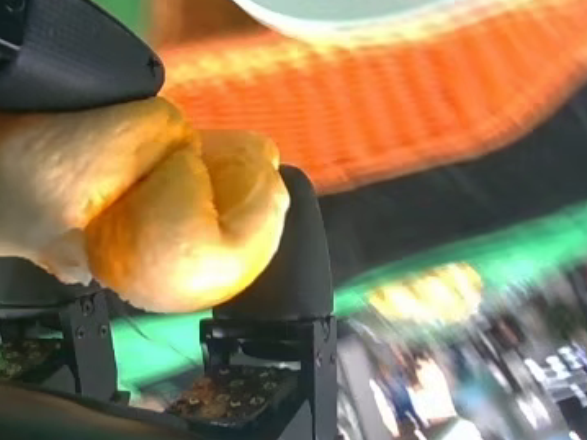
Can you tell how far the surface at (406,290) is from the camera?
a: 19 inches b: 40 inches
b
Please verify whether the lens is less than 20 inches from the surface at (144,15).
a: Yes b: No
a
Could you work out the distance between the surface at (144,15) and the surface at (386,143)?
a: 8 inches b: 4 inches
a
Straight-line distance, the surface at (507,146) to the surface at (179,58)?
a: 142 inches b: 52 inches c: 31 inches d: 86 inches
c
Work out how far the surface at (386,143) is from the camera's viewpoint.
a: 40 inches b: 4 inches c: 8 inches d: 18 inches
d
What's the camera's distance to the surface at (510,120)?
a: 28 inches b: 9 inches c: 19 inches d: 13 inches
c
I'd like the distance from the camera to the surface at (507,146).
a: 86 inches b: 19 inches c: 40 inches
c
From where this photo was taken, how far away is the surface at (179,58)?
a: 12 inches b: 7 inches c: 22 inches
a
